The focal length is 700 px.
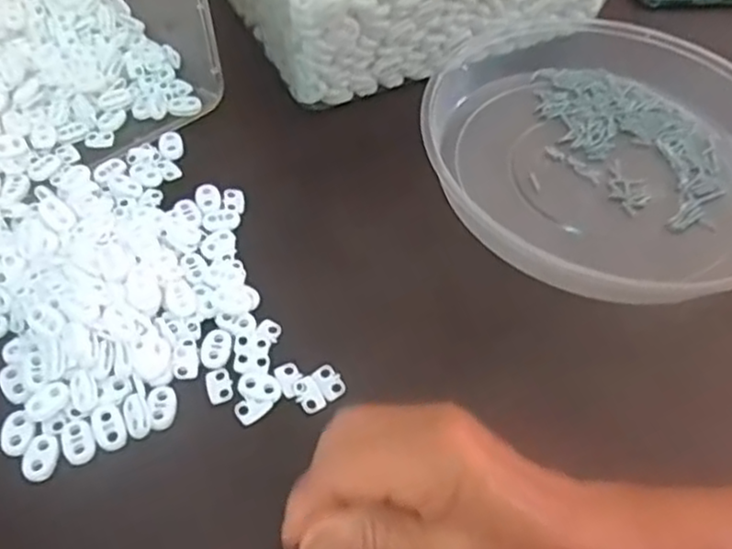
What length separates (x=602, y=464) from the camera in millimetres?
357

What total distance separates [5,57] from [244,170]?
17.4 centimetres

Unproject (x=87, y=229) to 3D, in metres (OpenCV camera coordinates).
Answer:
(-0.161, -0.026, 0.395)

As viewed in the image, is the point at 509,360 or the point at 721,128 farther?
the point at 721,128

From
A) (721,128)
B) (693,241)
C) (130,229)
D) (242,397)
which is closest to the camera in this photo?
(242,397)

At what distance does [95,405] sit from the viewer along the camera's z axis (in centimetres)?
34.0

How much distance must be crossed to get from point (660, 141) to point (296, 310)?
28.3 cm

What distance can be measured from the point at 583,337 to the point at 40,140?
0.351m

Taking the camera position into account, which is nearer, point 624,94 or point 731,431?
point 731,431

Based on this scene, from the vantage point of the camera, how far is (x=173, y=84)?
18.93 inches

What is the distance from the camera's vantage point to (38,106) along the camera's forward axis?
453 mm

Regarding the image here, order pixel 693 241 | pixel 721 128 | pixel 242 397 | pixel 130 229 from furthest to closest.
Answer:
pixel 721 128 > pixel 693 241 > pixel 130 229 > pixel 242 397

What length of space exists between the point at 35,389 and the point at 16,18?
267 millimetres

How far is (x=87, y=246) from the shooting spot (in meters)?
0.381

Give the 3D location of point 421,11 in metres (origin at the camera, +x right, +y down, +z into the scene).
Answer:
(0.035, -0.170, 0.455)

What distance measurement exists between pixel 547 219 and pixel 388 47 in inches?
6.13

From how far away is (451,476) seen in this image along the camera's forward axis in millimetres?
239

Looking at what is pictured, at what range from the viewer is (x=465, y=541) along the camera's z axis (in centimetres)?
23.6

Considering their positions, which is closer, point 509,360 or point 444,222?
point 509,360

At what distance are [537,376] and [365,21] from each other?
0.793 feet

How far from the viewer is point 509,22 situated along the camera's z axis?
1.684 feet

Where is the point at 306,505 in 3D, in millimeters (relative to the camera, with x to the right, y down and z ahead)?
(-22, 86, 259)

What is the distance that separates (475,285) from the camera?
1.320 ft
